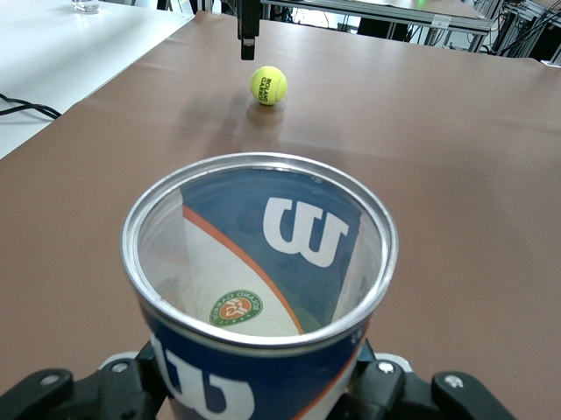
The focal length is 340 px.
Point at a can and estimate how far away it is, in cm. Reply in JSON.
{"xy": [259, 255], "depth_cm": 15.7}
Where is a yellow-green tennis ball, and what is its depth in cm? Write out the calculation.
Location: (267, 85)
Edges: (269, 66), (269, 104)
Span in the image = 104 − 66 = 38 px
Actual span ≈ 6.8 cm
Depth = focal length × actual span / span in the image = 340 × 6.8 / 38 = 60.8 cm
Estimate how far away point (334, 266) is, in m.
0.144
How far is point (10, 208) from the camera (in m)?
0.375
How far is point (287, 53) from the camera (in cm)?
89.8
